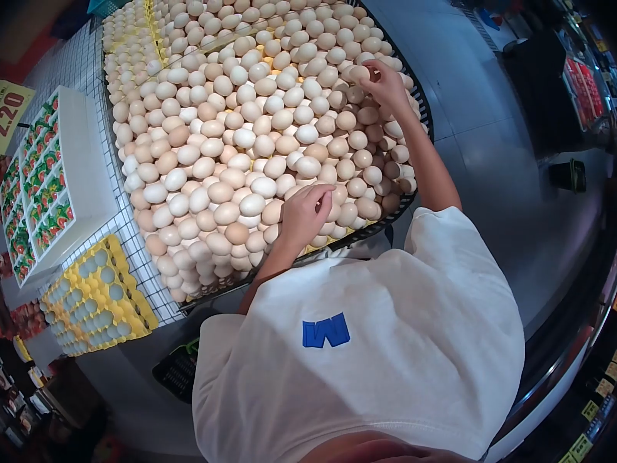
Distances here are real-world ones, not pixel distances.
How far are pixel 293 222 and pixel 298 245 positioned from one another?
0.043 meters

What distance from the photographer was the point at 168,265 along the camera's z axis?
0.432 meters

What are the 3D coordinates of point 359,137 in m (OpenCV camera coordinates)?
(0.106, -0.196, 0.458)

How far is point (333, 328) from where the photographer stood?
0.830 ft

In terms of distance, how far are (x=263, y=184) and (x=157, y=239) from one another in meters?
0.248

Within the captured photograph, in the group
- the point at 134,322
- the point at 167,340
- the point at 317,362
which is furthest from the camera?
the point at 167,340

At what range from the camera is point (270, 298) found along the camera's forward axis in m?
0.318

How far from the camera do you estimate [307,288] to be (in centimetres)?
34.1

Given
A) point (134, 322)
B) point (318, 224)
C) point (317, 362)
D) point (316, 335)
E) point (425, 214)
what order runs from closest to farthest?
point (317, 362) < point (316, 335) < point (425, 214) < point (318, 224) < point (134, 322)

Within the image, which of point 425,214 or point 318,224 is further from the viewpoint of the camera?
point 318,224

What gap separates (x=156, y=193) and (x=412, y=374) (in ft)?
1.676

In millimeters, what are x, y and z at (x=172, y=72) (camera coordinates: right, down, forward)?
(-301, -363, 376)

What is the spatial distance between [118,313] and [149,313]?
0.311ft

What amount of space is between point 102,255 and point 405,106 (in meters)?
0.741

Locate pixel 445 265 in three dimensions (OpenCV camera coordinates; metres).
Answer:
(0.142, 0.034, 0.213)

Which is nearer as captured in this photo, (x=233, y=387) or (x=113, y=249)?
(x=233, y=387)

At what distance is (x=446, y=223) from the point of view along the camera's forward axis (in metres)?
0.308

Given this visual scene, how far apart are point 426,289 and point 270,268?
27.7cm

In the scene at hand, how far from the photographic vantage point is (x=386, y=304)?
0.241 meters

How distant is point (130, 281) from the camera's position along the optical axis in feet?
1.637

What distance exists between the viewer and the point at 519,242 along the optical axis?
1994 mm

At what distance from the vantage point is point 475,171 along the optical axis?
4.774 feet

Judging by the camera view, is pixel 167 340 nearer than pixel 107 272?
No
